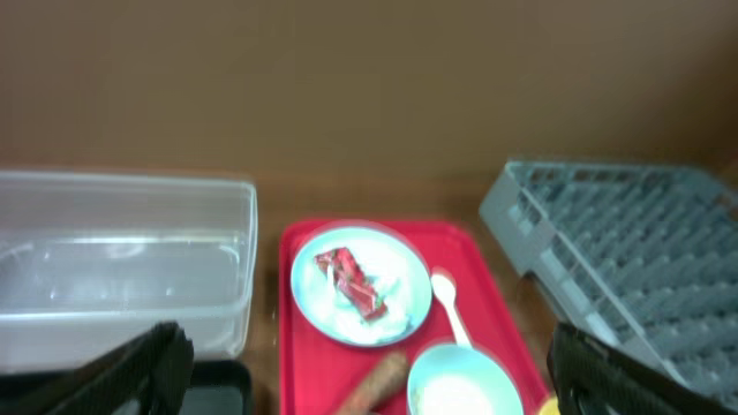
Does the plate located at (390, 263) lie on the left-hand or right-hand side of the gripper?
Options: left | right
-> right
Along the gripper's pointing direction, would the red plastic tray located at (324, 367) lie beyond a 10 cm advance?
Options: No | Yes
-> Yes
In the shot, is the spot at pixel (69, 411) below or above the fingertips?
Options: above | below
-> below
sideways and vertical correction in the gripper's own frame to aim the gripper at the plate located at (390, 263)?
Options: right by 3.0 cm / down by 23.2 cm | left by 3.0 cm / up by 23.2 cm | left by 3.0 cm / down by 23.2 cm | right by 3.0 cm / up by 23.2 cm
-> right by 3.0 cm / down by 23.2 cm
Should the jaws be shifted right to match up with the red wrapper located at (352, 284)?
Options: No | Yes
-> No
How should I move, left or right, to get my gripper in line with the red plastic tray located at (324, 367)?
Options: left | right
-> left
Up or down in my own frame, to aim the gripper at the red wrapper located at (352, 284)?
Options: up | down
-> down
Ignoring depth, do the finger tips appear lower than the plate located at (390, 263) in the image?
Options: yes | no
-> yes
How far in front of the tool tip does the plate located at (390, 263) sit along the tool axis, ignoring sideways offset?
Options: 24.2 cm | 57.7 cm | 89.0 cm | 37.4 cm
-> 37.4 cm
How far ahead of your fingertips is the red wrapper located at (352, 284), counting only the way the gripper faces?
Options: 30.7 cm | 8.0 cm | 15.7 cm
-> 30.7 cm
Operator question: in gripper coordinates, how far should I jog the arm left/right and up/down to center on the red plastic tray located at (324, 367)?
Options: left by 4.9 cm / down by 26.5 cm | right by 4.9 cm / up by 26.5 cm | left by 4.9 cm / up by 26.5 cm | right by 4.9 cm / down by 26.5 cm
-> left by 4.9 cm / down by 26.5 cm
